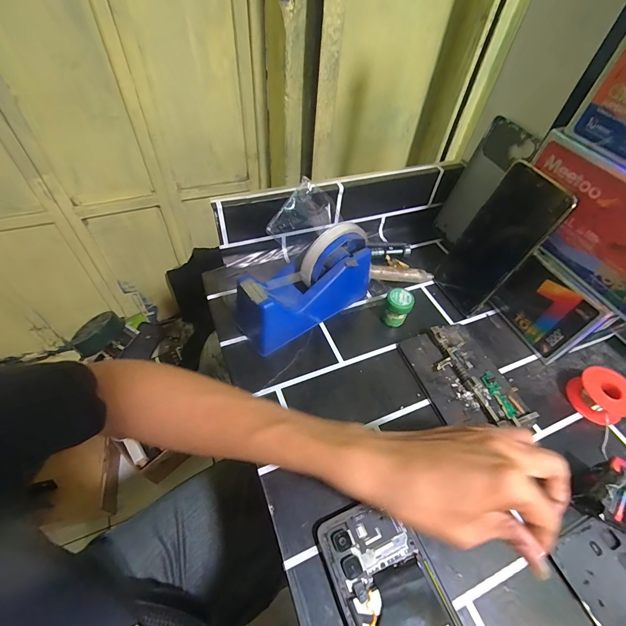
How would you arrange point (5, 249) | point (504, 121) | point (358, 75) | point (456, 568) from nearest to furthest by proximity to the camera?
1. point (456, 568)
2. point (504, 121)
3. point (358, 75)
4. point (5, 249)

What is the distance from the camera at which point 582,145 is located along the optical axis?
0.298m

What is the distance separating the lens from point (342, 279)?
36.3 centimetres

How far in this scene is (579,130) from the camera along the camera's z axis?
0.296 meters

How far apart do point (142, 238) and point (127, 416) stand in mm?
850

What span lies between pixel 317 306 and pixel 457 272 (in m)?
0.197

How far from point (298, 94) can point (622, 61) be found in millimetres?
598

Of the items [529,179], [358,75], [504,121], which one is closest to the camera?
[529,179]

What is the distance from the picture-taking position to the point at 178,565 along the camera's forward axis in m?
0.434

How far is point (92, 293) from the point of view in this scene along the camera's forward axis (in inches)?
41.36

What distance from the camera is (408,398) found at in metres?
0.346

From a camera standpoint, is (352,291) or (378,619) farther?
(352,291)

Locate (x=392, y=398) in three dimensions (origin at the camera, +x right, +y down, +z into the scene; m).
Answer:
(0.083, 0.088, 0.346)

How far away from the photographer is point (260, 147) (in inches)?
35.44

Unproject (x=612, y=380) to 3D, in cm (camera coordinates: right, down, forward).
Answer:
(30.8, 6.9, 34.5)

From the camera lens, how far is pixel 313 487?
0.291 meters

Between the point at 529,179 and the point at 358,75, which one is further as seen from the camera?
the point at 358,75

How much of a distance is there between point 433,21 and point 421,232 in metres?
0.522

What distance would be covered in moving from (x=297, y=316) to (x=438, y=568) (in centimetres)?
24.7

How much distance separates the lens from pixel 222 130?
0.860 m

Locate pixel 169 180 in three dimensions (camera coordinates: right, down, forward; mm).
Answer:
(-383, -352, 891)

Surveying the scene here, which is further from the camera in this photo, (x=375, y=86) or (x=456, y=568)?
(x=375, y=86)

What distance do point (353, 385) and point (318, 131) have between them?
0.606m
